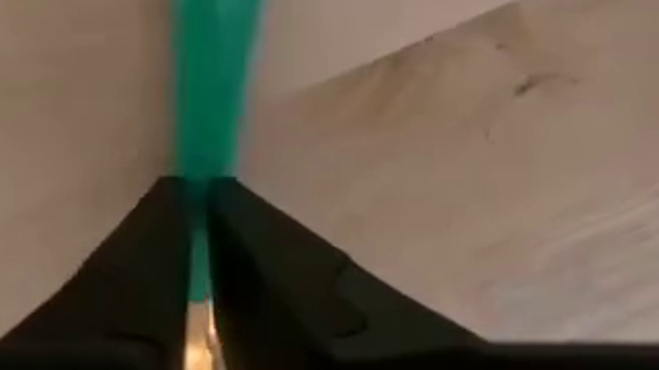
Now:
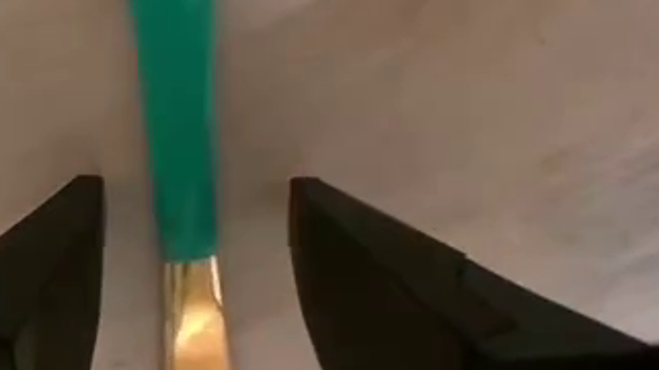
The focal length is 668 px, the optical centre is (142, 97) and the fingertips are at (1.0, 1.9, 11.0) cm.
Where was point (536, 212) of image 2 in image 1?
[475, 293]
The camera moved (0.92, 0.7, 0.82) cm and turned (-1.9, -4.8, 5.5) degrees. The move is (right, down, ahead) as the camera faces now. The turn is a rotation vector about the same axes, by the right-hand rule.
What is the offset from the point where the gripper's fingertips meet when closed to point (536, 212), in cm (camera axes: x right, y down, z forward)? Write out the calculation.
Match in image 1: (475, 293)
Lens distortion: small
With the camera's turn undone = (475, 293) rotated by (1.9, 4.8, -5.5) degrees = (562, 241)
Parallax in y = 241 − 212 = 29 px
Pixels from centre = 241 − 97 = 144 px
Depth = (focal length × move down − pixels from centre × move ahead) / parallax = (668 × 0.7 − 144 × 0.82) / 29 = (467.6 − 118.08) / 29 = 349.52 / 29 = 12.1 cm
Right of the camera = (x − centre x) × depth / focal length = (536 − 142) × 12.1 / 668 = 7.1 cm
Down from the camera = (y − centre y) × depth / focal length = (212 − 97) × 12.1 / 668 = 2.1 cm
From the fingertips = (right, down, depth) − fingertips = (7.1, 2.1, 12.1) − (1.0, 1.9, 11.0) = (6.1, 0.2, 1.1) cm
Would closing now pinch that exact spot? no
